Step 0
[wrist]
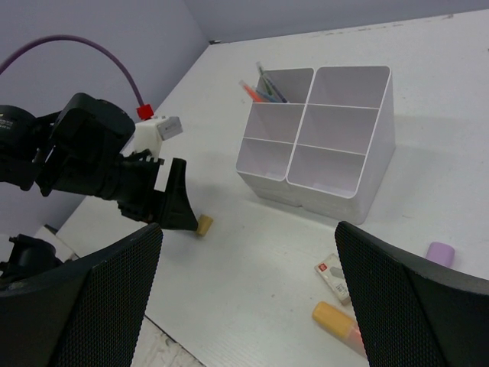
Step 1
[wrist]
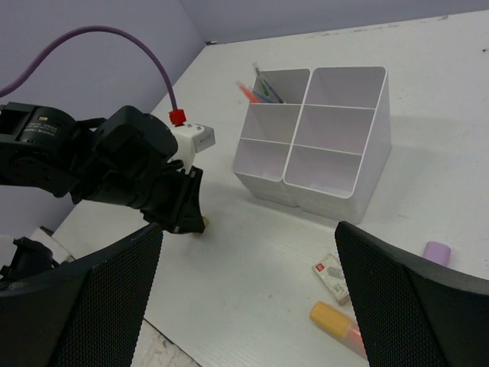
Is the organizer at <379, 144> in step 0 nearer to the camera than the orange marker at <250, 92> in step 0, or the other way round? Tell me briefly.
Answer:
It looks like the organizer is nearer.
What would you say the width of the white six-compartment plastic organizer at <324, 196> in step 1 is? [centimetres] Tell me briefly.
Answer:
Roughly 21.2 centimeters.
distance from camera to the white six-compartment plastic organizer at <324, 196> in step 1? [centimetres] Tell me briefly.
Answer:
36.3 centimeters.
